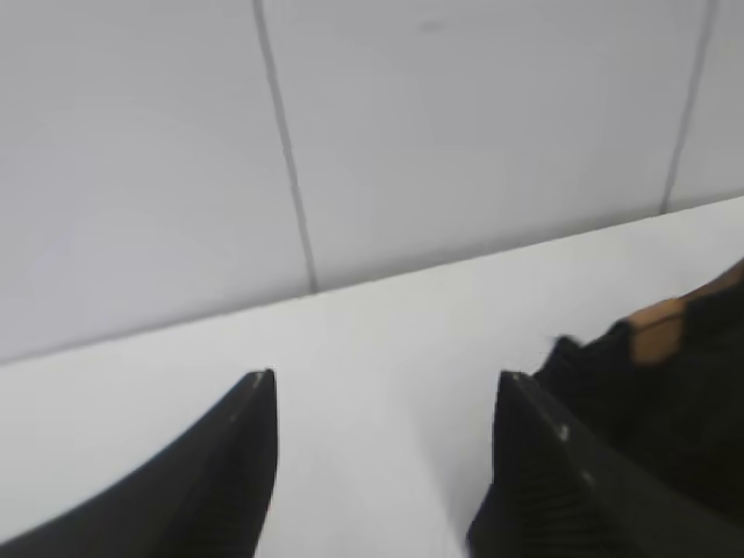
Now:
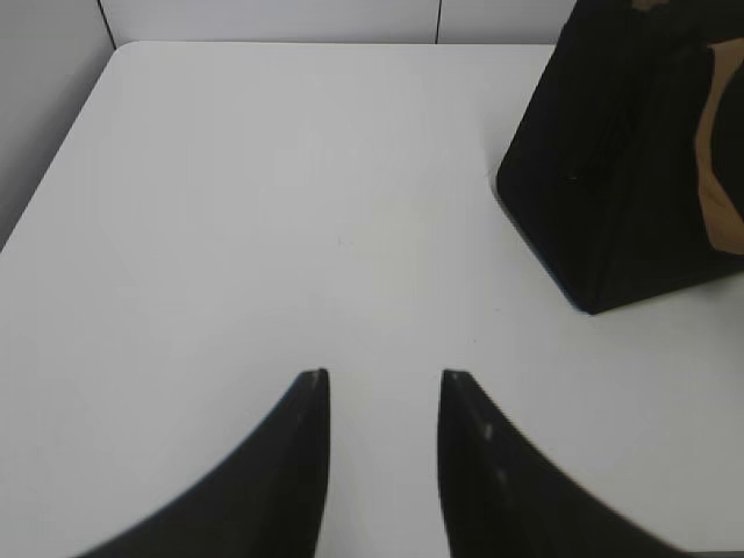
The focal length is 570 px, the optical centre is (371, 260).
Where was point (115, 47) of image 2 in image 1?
out of view
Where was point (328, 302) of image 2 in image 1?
out of view
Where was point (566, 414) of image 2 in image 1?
out of view
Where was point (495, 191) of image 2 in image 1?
[461, 546]
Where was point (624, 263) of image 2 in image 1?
out of view
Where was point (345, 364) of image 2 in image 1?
out of view
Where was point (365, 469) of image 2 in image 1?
out of view
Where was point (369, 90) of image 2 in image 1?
hidden
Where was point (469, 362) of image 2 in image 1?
out of view
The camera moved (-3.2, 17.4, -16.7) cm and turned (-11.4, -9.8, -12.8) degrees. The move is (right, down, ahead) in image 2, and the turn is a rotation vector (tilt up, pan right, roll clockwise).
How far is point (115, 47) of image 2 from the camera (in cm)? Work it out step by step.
Match in image 1: out of view, so can't triangulate
Estimated depth ≈ 64.1 cm
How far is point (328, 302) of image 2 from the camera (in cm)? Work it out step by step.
Match in image 1: out of view, so can't triangulate
Estimated depth ≈ 43.4 cm
